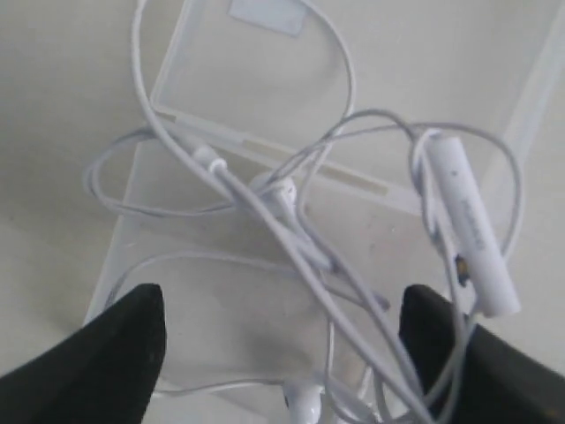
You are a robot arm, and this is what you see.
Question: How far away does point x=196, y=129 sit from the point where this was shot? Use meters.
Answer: 0.155 meters

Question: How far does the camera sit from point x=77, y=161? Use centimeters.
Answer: 16.4 centimeters

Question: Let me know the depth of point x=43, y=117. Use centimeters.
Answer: 16.4 centimeters

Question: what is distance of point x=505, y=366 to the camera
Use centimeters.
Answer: 7.8 centimeters

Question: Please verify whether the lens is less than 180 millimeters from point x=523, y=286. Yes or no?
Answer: Yes

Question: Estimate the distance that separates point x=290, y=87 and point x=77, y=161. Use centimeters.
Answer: 8.4 centimeters

